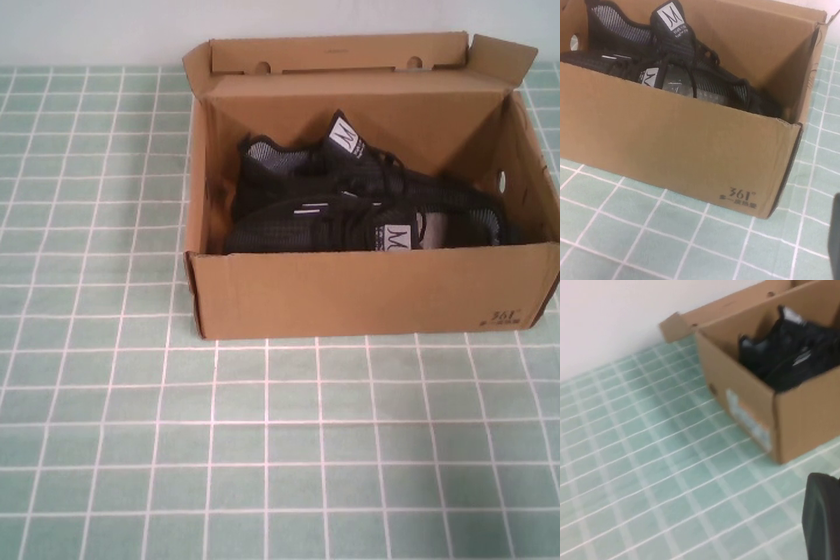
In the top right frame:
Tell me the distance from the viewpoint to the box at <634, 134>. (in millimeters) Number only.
384

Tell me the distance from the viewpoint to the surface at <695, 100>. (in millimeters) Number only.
334

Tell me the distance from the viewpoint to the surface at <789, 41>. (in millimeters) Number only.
503

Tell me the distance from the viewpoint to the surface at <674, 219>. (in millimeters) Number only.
409

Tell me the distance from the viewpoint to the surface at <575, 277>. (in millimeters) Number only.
354

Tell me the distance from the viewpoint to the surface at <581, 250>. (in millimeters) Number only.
374

